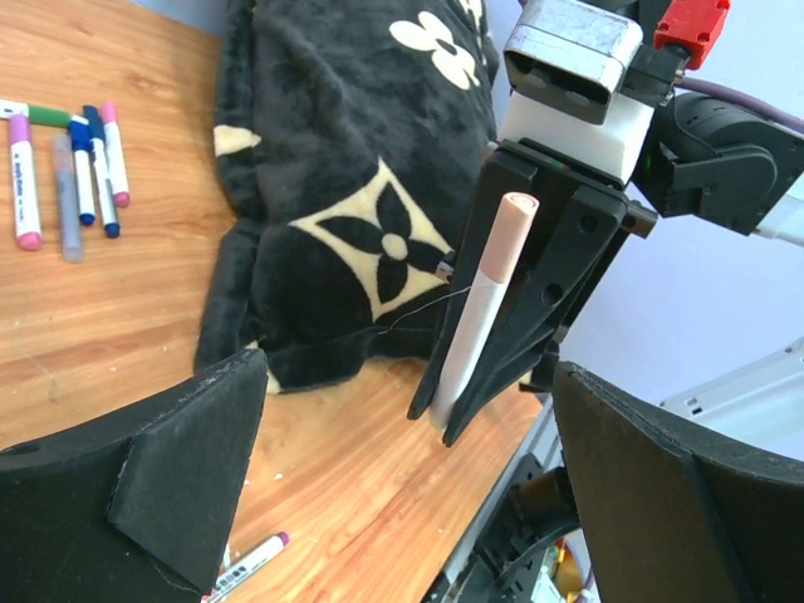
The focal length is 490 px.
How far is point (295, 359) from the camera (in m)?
0.409
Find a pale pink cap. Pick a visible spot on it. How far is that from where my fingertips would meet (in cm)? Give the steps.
Where the fingertips would meet: pixel (407, 367), depth ≈ 14.9 cm
Pale pink cap: pixel (518, 206), depth ≈ 15.8 cm
Ahead = object depth − fingertip depth = 15.8 − 14.9 = 0.9 cm
Right of the fingertips ≈ 3.6 cm
Down from the fingertips ≈ -5.1 cm
Distance = √(ahead² + right² + down²) = √(0.9² + 3.6² + (-5.1)²) = 6.3 cm
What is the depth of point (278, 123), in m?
0.475
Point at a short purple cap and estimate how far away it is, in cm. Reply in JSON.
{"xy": [23, 128], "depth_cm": 35.2}
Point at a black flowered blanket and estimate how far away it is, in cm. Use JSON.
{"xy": [356, 119], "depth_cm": 43.8}
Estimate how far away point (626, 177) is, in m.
0.207
